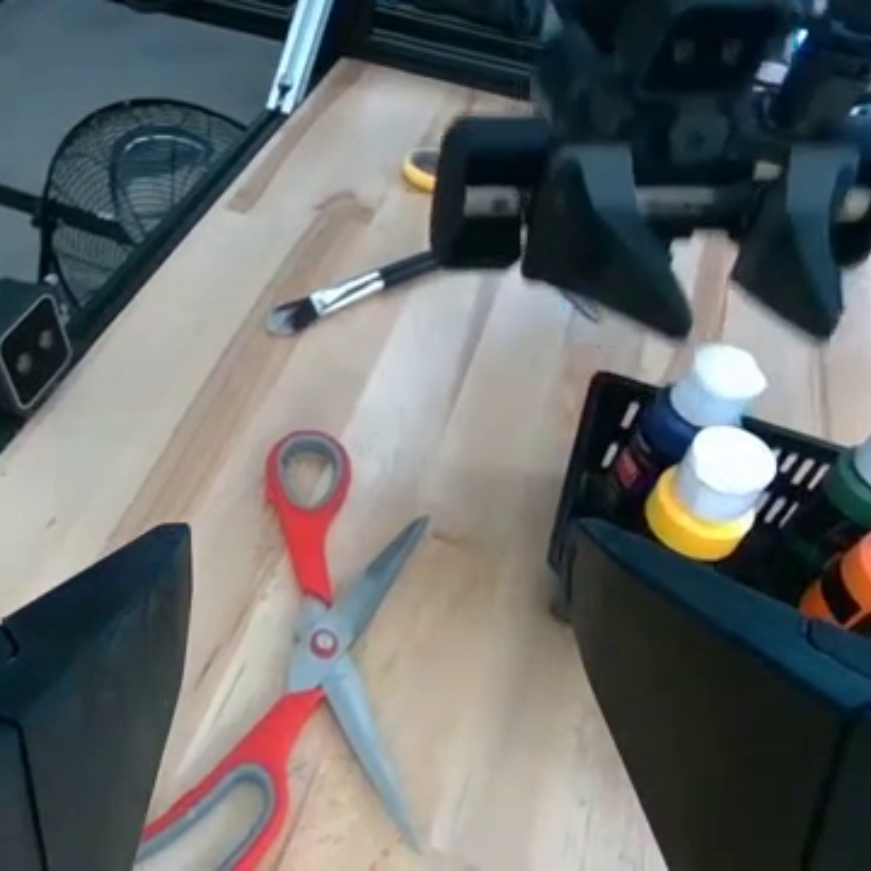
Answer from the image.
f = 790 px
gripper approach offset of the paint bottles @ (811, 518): 17.8 centimeters
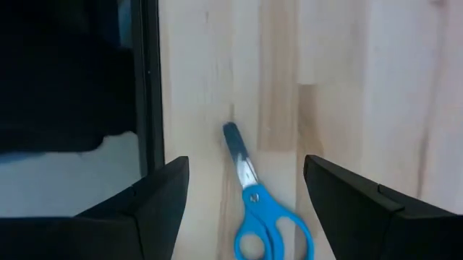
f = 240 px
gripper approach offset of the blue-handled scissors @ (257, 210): 4.2 centimeters
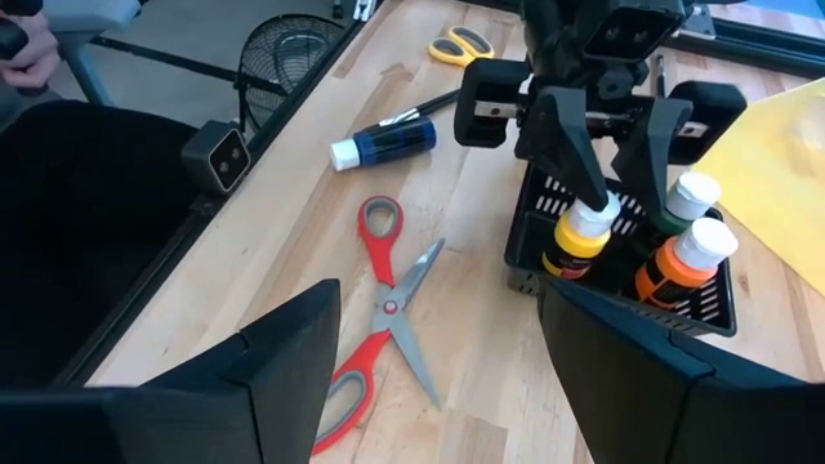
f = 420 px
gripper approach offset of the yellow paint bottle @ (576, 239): 15.6 centimeters
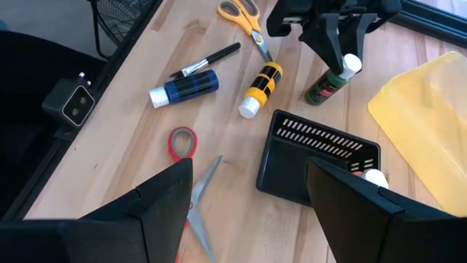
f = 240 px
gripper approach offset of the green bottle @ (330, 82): 24.2 centimeters
